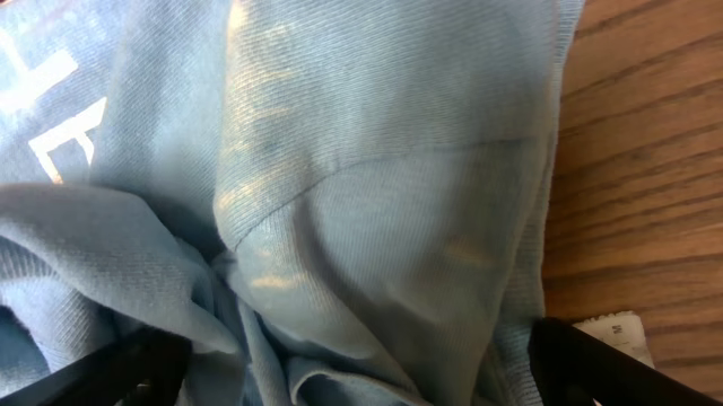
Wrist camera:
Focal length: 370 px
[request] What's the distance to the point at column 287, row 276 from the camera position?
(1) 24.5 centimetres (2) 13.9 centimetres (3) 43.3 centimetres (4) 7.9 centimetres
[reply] (4)
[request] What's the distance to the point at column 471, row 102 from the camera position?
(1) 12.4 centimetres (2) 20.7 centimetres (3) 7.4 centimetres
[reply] (3)
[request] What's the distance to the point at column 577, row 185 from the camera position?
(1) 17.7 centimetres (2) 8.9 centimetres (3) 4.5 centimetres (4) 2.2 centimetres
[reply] (2)
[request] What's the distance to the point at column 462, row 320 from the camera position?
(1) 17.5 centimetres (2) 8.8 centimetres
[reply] (2)
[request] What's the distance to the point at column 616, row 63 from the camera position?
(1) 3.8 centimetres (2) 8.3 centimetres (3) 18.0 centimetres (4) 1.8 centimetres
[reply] (2)
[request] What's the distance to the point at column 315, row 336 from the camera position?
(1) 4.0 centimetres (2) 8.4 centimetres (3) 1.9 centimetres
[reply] (2)
